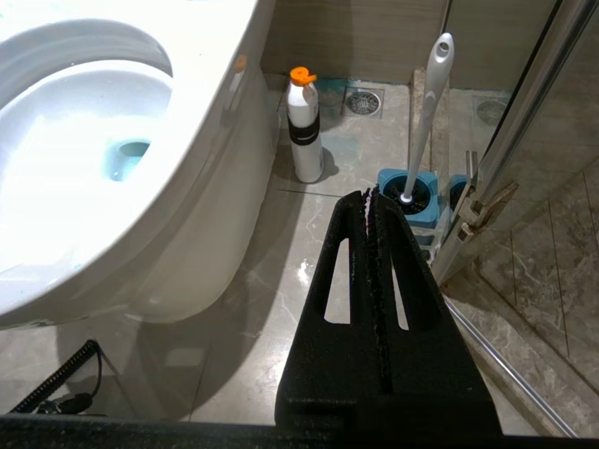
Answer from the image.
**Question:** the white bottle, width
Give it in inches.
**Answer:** 2.3 in

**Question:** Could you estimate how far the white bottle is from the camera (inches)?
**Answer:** 26.8 in

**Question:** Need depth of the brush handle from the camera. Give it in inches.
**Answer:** 17.1 in

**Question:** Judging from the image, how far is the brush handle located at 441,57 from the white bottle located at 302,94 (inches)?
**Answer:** 11.8 in

